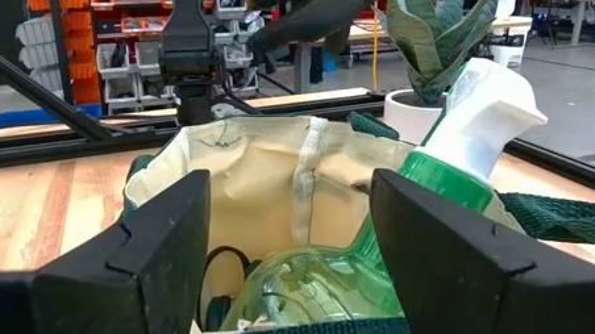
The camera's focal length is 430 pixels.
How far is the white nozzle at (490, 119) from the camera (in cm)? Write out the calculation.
Real size ≈ 4.6 cm
Endpoints: (464, 171), (515, 73)
Size in pixels = √((515 - 464)² + (171 - 73)²) = 110 px
Distance = focal length · real size / size in pixels = 430 · 4.6 / 110 = 18.0 cm
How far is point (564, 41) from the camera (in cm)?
536.2
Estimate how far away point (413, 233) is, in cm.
8.3
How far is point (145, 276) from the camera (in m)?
0.061
